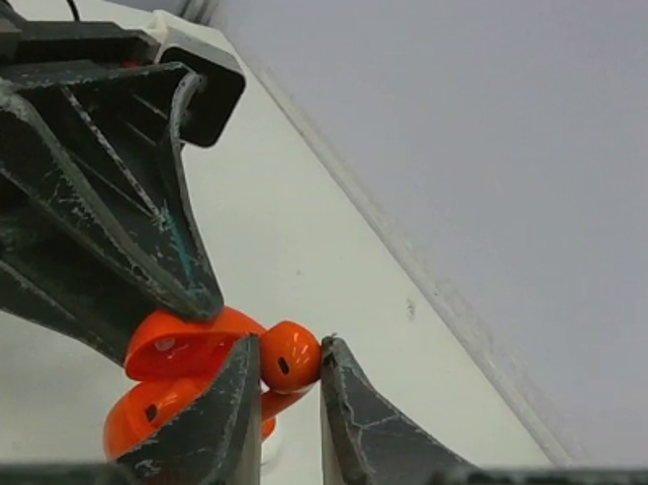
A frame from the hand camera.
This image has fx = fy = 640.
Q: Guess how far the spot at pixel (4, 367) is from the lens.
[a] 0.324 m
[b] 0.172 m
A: a
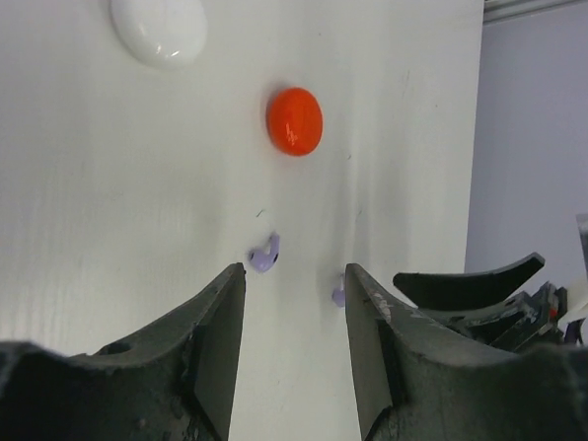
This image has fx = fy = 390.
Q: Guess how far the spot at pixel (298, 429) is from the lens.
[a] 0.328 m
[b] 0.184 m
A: a
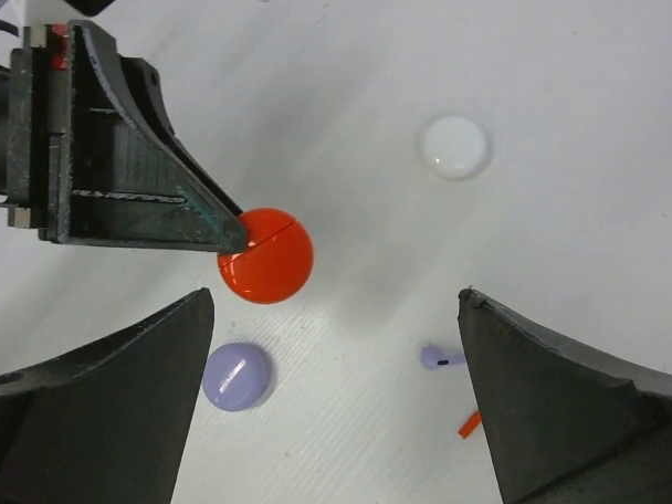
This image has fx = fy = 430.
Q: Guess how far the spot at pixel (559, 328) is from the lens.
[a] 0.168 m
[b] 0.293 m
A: b
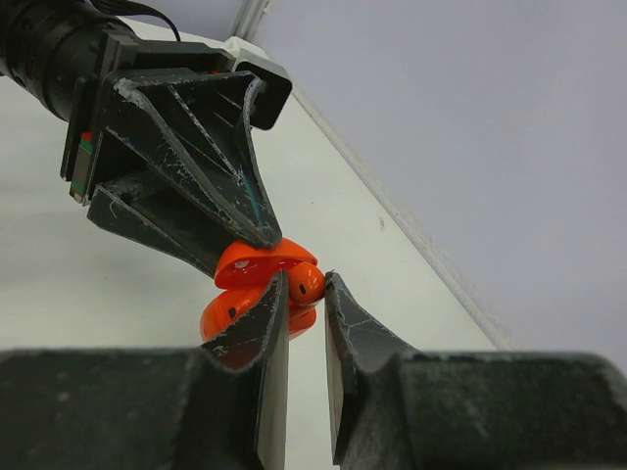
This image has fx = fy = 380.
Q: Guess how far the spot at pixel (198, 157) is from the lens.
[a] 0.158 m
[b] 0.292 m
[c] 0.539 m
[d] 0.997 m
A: a
